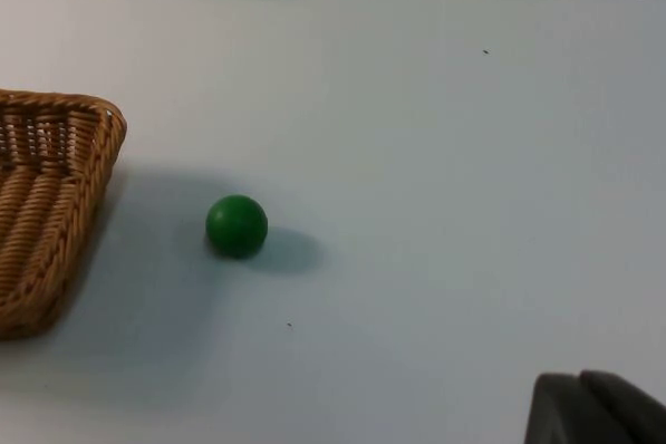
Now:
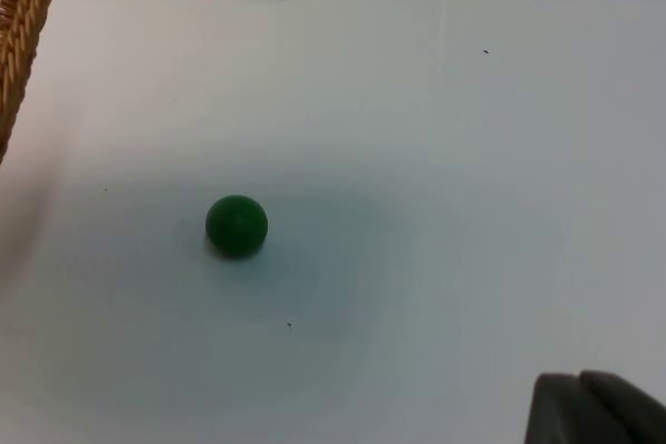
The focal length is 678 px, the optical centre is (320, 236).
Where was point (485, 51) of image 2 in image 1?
[485, 52]
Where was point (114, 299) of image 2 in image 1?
[114, 300]
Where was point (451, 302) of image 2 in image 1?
[451, 304]
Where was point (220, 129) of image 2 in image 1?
[220, 130]
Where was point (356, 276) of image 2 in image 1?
[356, 277]
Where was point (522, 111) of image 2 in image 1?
[523, 111]
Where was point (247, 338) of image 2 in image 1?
[247, 339]
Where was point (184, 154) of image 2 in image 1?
[184, 154]
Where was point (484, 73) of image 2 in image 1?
[485, 73]
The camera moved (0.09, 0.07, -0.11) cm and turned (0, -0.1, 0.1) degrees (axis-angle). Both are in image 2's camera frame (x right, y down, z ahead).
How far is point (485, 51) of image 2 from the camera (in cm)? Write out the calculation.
Same point in image 1: (485, 52)
Lens distortion: small
Without the rotation = (485, 52) rotated by (0, 0.1, -0.1) degrees = (486, 52)
Parallax in x = 486 − 485 = 1 px, too small to triangulate
Depth by eye ≈ 67.1 cm
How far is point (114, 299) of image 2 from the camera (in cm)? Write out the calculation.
Same point in image 1: (114, 300)
Lens distortion: small
Without the rotation = (114, 300) rotated by (0, 0.1, -0.1) degrees = (115, 300)
Parallax in x = 115 − 114 = 1 px, too small to triangulate
Depth by eye ≈ 46.1 cm
